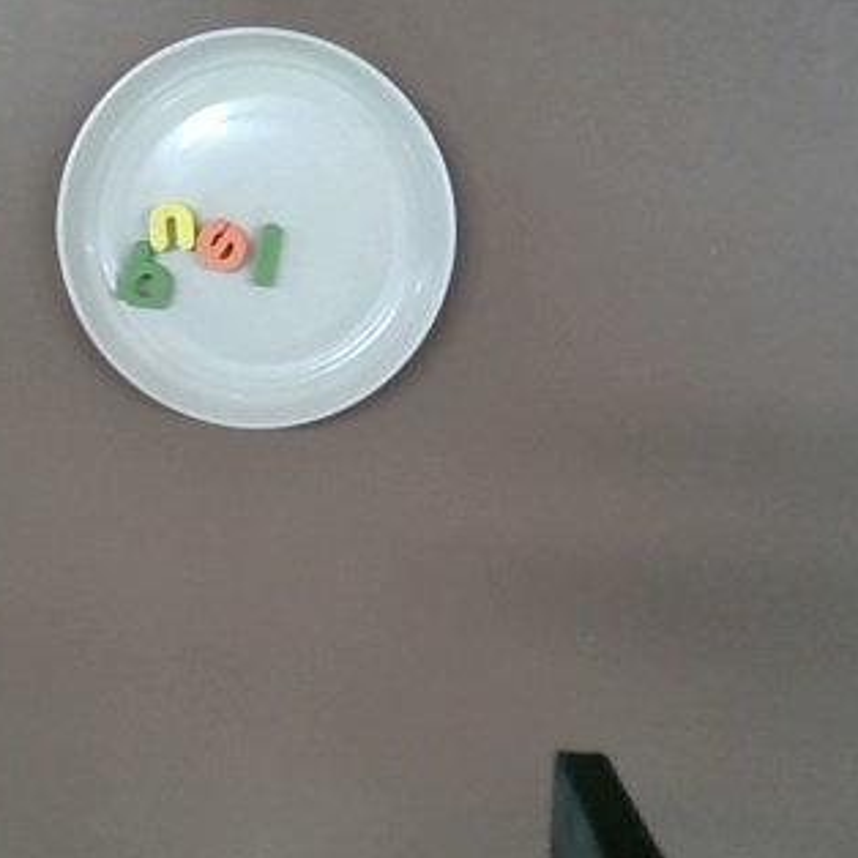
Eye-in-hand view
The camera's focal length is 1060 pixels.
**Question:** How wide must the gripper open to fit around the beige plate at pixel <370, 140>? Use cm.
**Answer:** 20.0 cm.

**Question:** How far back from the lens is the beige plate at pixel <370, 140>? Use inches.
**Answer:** 21.0 in.

